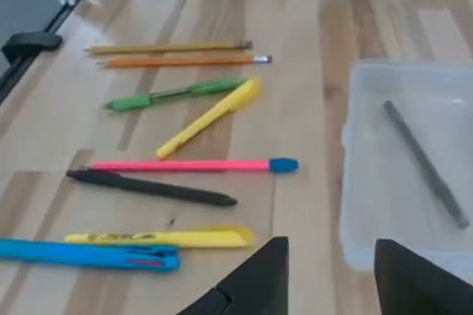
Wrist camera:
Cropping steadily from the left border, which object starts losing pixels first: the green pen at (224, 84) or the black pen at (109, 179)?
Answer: the black pen
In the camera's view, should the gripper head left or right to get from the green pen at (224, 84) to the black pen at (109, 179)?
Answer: left
